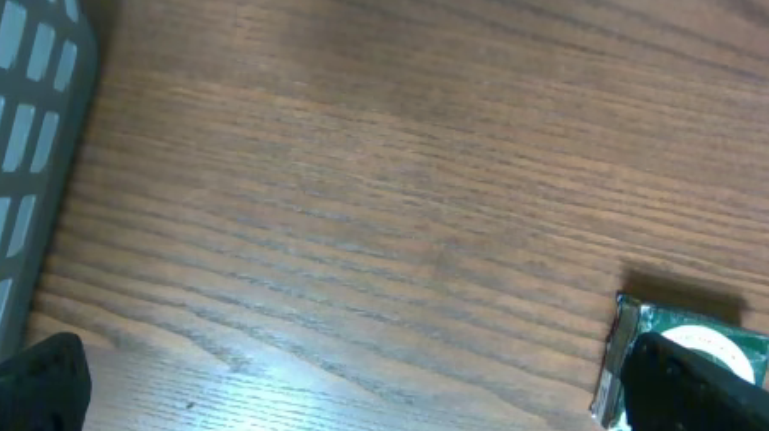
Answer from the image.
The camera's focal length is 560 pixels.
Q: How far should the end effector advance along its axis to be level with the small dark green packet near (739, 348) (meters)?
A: Looks like 0.116 meters.
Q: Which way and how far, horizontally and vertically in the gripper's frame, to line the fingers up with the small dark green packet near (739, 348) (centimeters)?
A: It's 17.5 centimeters to the right and 10.8 centimeters down in the gripper's frame.
